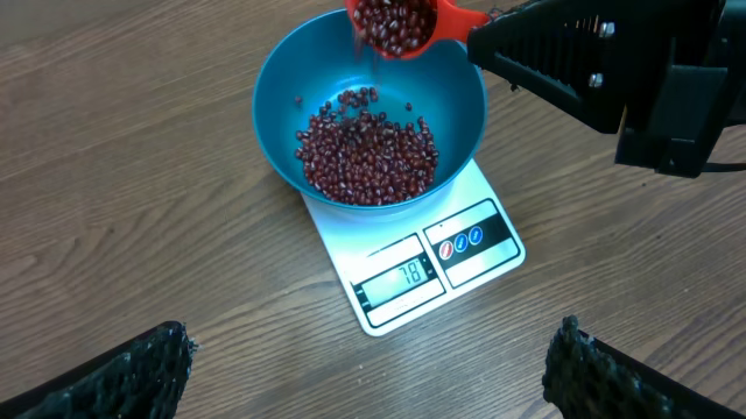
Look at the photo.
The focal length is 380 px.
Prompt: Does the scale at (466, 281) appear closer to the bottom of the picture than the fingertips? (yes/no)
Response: No.

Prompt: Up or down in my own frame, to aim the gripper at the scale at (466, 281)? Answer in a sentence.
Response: Shift down.

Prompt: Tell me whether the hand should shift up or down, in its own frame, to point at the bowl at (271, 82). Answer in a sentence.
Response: It's up.

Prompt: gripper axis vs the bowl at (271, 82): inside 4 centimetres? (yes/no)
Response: No

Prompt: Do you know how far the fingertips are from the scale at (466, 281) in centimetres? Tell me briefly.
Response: 23.5 centimetres, roughly.

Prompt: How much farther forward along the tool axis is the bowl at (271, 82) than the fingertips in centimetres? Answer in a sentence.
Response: It's 22.8 centimetres.

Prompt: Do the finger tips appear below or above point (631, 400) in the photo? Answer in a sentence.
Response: In the photo, the finger tips are above point (631, 400).

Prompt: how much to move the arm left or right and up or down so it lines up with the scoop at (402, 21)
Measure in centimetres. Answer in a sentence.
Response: That's 1.6 centimetres right and 7.4 centimetres up.

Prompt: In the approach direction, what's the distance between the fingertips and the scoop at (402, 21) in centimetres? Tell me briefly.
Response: 16.0 centimetres or so.

